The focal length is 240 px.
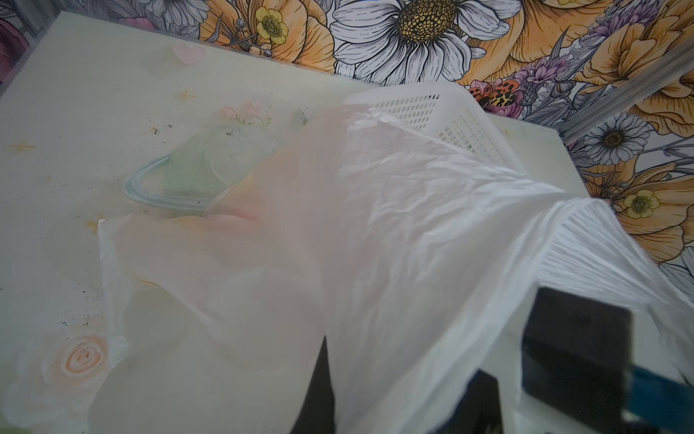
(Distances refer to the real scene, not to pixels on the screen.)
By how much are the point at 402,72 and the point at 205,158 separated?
446 millimetres

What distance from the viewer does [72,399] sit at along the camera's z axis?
8.97 inches

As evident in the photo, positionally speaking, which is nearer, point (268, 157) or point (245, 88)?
point (268, 157)

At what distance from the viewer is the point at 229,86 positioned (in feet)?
1.405

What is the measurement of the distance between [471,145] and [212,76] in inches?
18.52

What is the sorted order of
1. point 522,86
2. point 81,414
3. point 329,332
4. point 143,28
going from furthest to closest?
point 522,86 > point 143,28 > point 81,414 > point 329,332

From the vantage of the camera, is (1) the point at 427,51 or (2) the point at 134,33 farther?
(1) the point at 427,51

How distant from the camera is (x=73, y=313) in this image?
25.2cm

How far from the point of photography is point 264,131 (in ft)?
1.345

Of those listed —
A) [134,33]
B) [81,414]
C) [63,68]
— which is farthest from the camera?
[134,33]

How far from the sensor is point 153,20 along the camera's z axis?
0.444 m

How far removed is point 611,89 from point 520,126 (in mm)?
220

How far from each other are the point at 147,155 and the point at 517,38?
0.696m

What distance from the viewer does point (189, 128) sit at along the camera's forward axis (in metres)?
0.374

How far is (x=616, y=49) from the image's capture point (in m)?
0.522

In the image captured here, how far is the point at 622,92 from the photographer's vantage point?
60.5cm

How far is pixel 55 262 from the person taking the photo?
0.868ft

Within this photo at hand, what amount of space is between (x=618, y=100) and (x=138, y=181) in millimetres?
1044

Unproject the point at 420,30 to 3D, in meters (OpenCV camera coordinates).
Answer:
(0.161, -0.324, 0.474)

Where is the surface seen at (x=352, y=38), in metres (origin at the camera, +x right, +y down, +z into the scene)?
(0.029, -0.314, 0.483)

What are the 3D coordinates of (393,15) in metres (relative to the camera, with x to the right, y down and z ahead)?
(0.103, -0.334, 0.450)

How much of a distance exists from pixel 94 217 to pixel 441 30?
62.6 cm

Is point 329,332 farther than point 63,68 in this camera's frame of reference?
No
